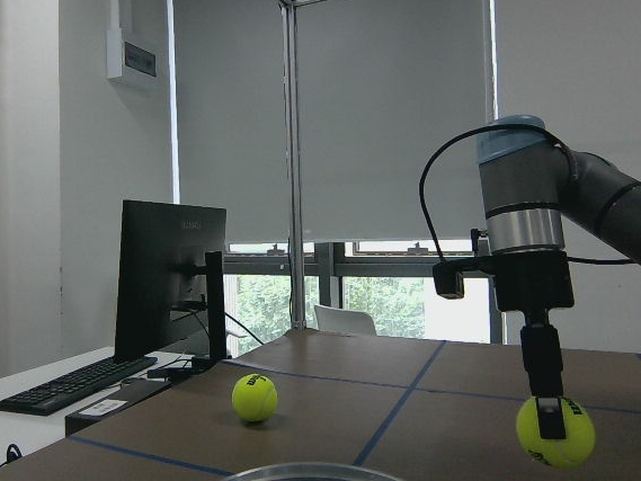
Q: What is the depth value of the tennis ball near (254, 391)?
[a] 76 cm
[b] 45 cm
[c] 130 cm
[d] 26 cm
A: [a] 76 cm
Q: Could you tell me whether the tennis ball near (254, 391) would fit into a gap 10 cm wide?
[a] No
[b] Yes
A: [b] Yes
